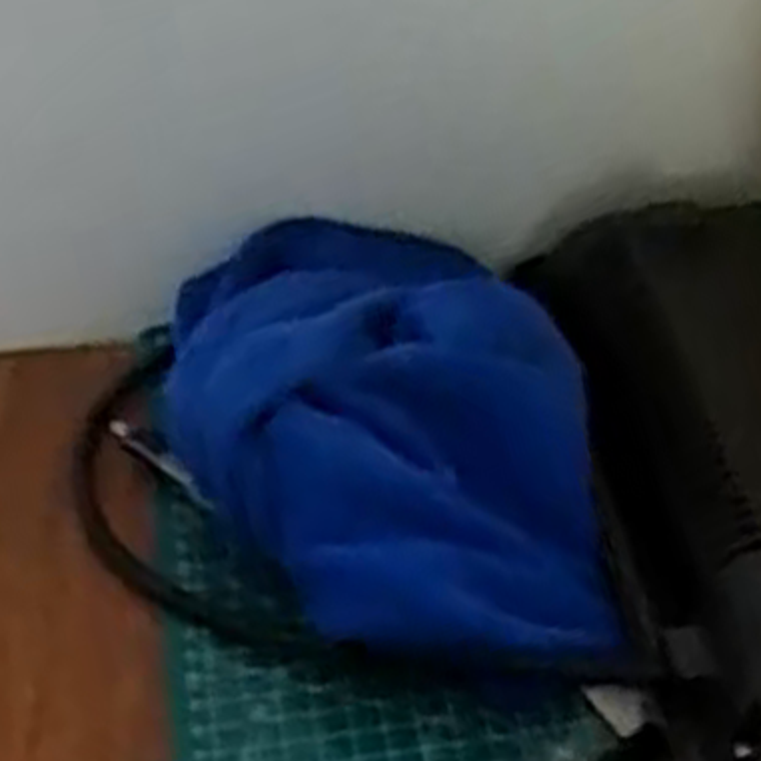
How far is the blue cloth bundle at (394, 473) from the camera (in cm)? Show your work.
Edge pixels: (164, 437), (587, 437)
Physical size: about 14.2 cm
Apparent size = 587 - 164 = 423 px
Focal length: about 1580 px
Depth = focal length * physical size / apparent size = 1580 * 14.2 / 423 = 53.0 cm
